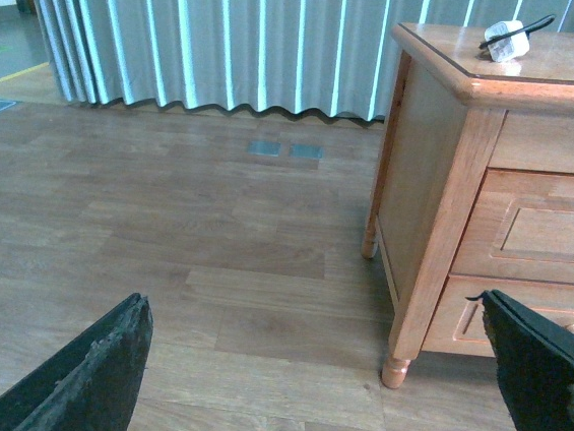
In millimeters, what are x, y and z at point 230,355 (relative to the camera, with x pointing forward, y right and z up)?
(721, -103, -253)

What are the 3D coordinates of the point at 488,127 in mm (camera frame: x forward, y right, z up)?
(416, 202, 88)

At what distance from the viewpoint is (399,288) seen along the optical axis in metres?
0.649

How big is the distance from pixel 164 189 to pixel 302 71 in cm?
86.9

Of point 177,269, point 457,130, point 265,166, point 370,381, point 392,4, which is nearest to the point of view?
point 457,130

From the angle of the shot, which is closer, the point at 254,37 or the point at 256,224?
the point at 256,224

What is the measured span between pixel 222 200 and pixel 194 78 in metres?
0.858

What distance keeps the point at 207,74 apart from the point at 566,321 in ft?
5.348

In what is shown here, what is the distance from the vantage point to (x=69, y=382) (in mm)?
65

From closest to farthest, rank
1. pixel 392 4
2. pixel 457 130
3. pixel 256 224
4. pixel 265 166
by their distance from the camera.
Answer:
pixel 457 130
pixel 256 224
pixel 265 166
pixel 392 4

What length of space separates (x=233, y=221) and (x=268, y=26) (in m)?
0.971

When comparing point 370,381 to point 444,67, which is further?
point 370,381

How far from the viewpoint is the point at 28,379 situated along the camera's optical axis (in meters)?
0.065

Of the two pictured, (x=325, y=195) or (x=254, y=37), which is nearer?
(x=325, y=195)

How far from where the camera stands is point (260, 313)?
816mm

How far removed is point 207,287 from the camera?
2.875 feet

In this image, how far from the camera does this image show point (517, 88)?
0.386 m

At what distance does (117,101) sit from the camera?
192.5 cm

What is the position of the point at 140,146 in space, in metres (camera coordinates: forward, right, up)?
(1.508, -0.550, 0.257)

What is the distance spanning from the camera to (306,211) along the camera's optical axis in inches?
46.00

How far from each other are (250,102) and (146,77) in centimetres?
47.4

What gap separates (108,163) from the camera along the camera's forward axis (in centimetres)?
137.4

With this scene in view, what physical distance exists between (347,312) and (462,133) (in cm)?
50.1
